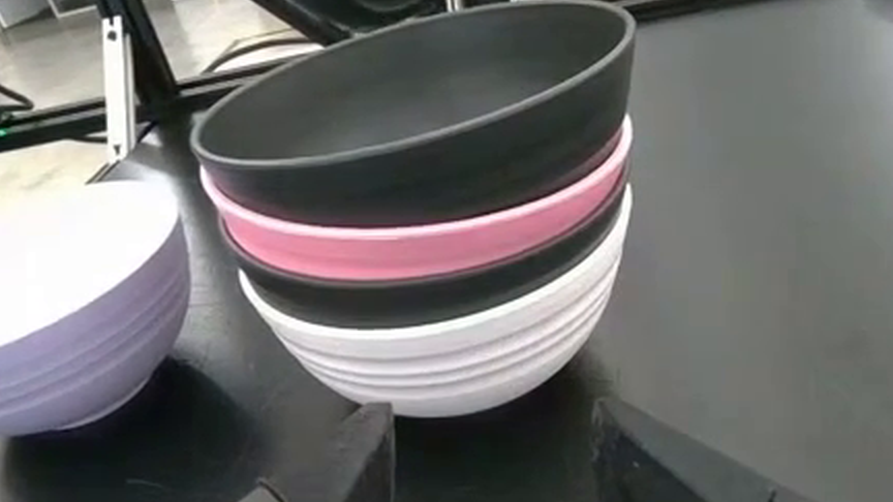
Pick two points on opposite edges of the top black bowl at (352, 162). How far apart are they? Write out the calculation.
Actual size ≈ 12.3 cm
Opposite edges: (209, 172), (628, 76)
Size in the image = √((628 − 209)² + (172 − 76)²) = 430 px
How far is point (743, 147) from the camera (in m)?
0.405
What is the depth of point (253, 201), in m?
0.189
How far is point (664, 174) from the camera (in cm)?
39.9
